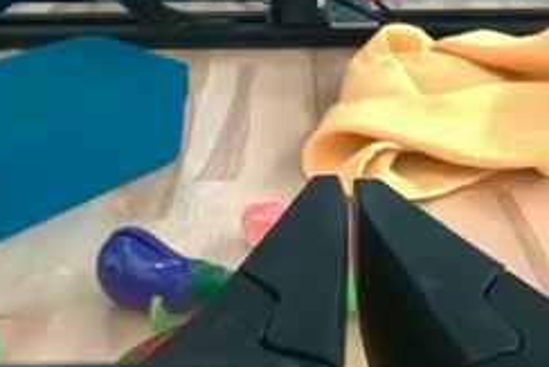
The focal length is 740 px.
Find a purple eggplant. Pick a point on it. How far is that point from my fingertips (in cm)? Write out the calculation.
Where the fingertips would meet: at (366, 207), depth ≈ 10.9 cm
Purple eggplant: at (142, 269), depth ≈ 35.9 cm
Ahead = object depth - fingertip depth = 35.9 - 10.9 = 25.0 cm
Right of the fingertips ≈ -8.5 cm
Down from the fingertips ≈ 7.3 cm
Distance = √(ahead² + right² + down²) = √(25.0² + (-8.5)² + 7.3²) = 27.4 cm
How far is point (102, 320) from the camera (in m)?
0.36
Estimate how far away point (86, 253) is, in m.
0.41
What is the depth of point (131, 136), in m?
0.47
